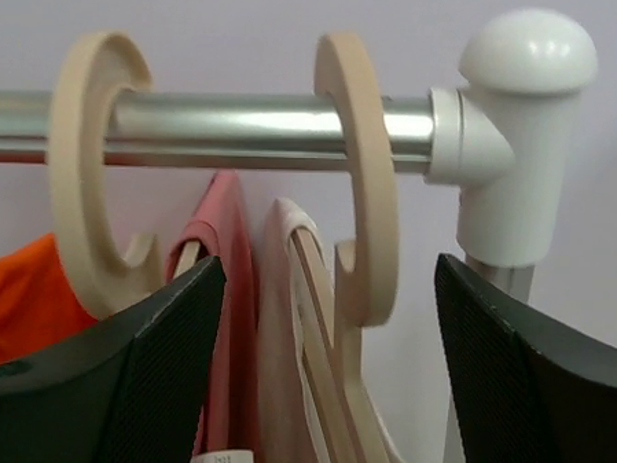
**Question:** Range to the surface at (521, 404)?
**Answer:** Along the camera's viewing axis, the surface at (521, 404) is 8.0 cm out.

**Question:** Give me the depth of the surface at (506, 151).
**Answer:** The distance from the camera to the surface at (506, 151) is 12.6 cm.

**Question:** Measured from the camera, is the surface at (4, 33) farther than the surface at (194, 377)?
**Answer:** Yes.

